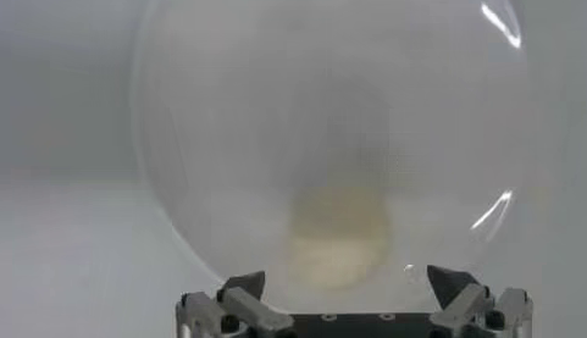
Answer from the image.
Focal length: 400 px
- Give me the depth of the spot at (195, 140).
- The depth is 0.288 meters.
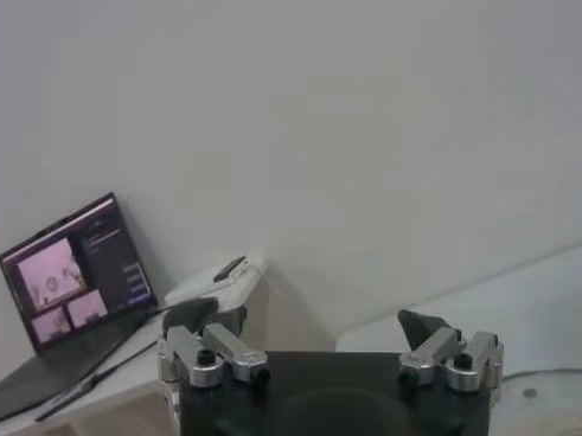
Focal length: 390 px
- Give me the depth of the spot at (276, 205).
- The depth is 0.738 meters.
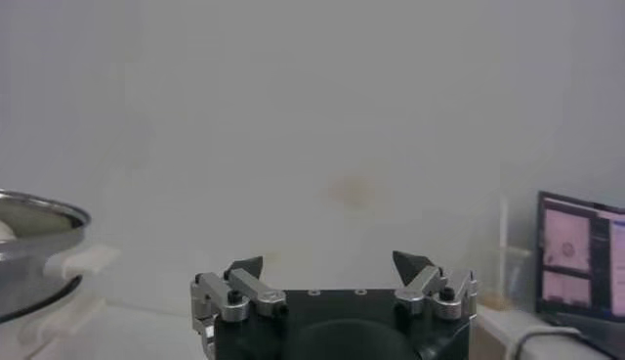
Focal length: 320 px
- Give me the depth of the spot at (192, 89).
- The depth is 0.659 meters.
